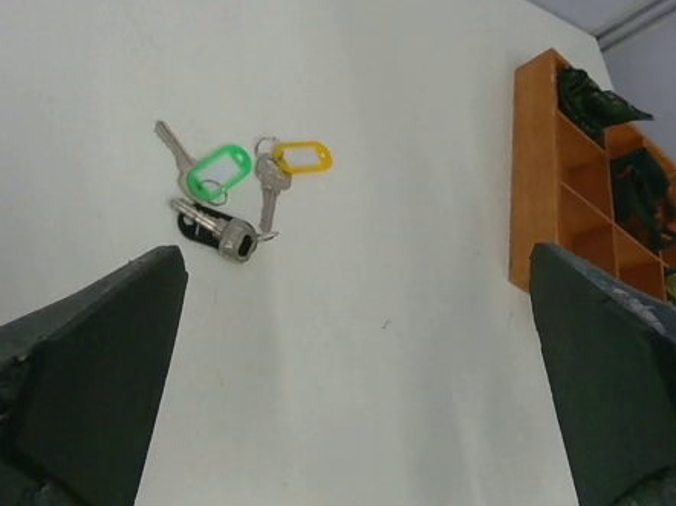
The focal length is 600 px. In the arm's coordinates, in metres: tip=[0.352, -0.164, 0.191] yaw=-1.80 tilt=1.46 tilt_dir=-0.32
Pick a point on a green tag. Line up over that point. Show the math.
Green tag: at (221, 170)
Spot straight below the gripper: (108, 387)
Error right in the image ≈ 0.037 m
Error up in the image ≈ 0.128 m
Image right, in the arm's axes = (cos(yaw), sin(yaw)) = (cos(-1.80), sin(-1.80)) = (-0.227, -0.974)
Image up, in the arm's axes = (-sin(yaw), cos(yaw)) = (0.974, -0.227)
Move = error right × image right + error up × image up = 0.037 × (-0.227, -0.974) + 0.128 × (0.974, -0.227) = (0.116, -0.065) m
Target = tip + move = (0.352, -0.164) + (0.116, -0.065) = (0.468, -0.229) m
Distance to move = √(0.116² + (-0.065)²) = 0.133 m
Lined up already (within 0.02 m)? 0.133 ≥ 0.02, so no
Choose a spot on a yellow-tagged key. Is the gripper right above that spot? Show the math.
Yellow-tagged key: at (299, 158)
Spot straight below the gripper: (108, 387)
Error right in the image ≈ 0.089 m
Error up in the image ≈ 0.158 m
Image right, in the arm's axes = (cos(yaw), sin(yaw)) = (cos(-1.80), sin(-1.80)) = (-0.227, -0.974)
Image up, in the arm's axes = (-sin(yaw), cos(yaw)) = (0.974, -0.227)
Move = error right × image right + error up × image up = 0.089 × (-0.227, -0.974) + 0.158 × (0.974, -0.227) = (0.134, -0.123) m
Target = tip + move = (0.352, -0.164) + (0.134, -0.123) = (0.486, -0.287) m
Distance to move = √(0.134² + (-0.123)²) = 0.182 m
Lined up (within 0.02 m)? 0.182 ≥ 0.02, so no
